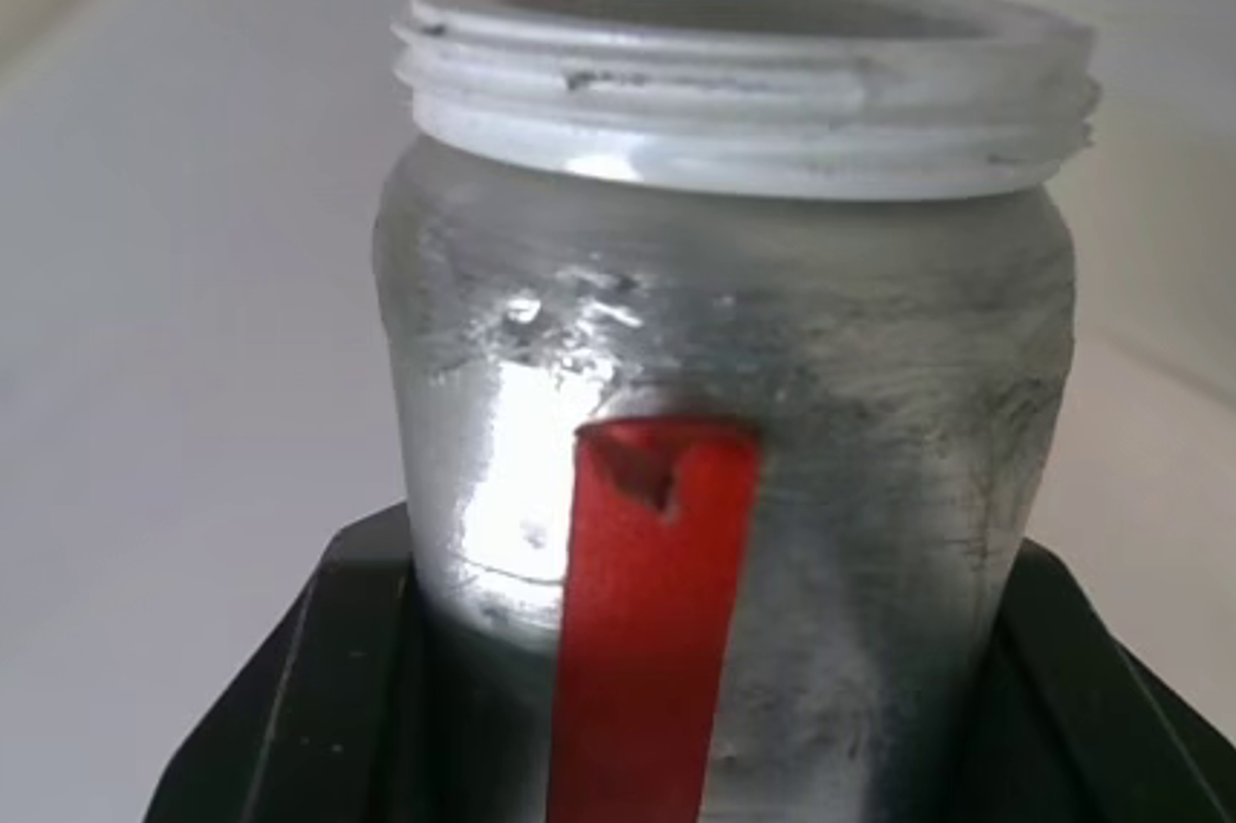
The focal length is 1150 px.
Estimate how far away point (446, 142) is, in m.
0.066
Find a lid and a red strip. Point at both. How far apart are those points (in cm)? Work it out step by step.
Lid: at (677, 76), depth ~ 5.6 cm
Red strip: at (662, 495), depth ~ 6.1 cm
Gap across the image ~ 2.1 cm
Depth gap = 6.1 - 5.6 = 0.5 cm
Straight-line distance = sqrt(gap across the image**2 + depth gap**2) = sqrt(2.1**2 + 0.5**2) = 2.2 cm
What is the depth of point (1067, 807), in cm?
6.5
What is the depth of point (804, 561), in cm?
6.3
